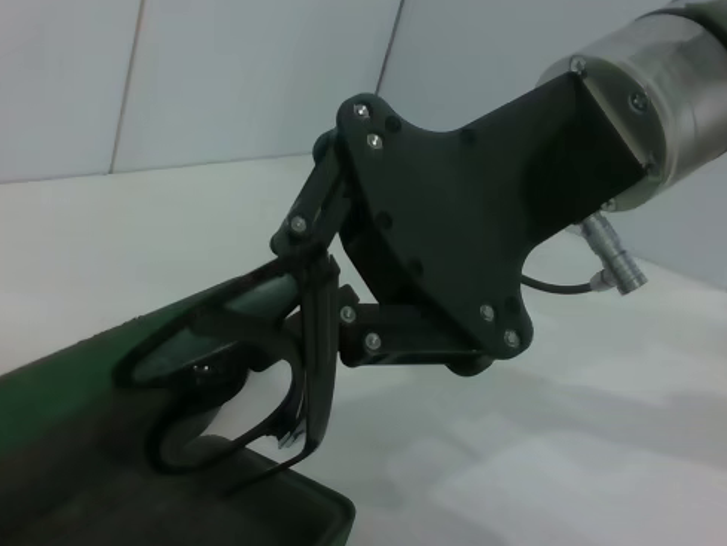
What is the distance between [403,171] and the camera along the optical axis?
27.0cm

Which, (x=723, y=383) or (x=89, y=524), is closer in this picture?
(x=89, y=524)

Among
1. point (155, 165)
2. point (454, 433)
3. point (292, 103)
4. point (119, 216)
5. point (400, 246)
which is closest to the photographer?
point (400, 246)

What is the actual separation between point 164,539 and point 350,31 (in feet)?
2.17

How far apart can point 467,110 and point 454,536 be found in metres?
0.64

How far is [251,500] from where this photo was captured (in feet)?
1.00

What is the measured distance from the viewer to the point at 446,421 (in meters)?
0.43

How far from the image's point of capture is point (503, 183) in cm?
28.9

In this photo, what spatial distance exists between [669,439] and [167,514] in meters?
0.30

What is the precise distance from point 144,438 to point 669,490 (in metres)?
0.26

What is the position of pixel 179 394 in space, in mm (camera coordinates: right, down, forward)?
(-56, 37, 275)

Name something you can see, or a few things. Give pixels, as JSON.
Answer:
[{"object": "black glasses", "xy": [228, 396]}]

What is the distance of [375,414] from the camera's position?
41.6cm

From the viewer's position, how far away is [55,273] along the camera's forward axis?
0.46m

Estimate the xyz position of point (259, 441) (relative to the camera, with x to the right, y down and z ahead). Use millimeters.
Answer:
(-42, 68, 363)

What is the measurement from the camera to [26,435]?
0.635 ft

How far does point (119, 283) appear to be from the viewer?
1.540 ft
